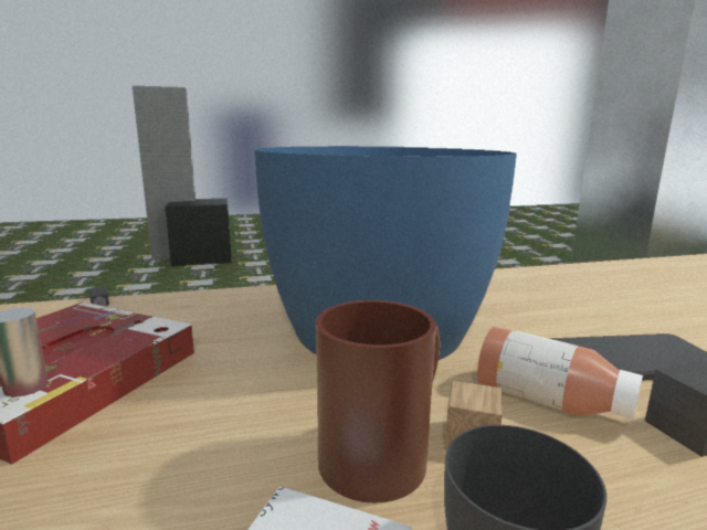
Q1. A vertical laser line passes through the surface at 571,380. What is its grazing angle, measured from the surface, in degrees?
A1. 24

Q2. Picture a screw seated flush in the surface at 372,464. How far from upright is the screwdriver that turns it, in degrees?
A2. 90

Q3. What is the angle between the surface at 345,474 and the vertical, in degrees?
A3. 0

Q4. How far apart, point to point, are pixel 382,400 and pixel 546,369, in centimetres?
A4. 15

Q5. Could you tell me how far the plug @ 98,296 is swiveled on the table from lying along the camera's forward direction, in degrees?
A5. 30

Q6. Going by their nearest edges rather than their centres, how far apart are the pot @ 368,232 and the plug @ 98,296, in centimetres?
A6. 20

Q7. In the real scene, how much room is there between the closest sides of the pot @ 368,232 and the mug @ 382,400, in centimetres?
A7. 4

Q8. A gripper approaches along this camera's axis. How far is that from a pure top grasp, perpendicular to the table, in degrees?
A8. 74

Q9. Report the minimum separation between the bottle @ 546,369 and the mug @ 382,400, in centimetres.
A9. 5

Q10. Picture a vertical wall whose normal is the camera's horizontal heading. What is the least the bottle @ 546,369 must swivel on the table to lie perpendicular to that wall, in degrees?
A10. 54

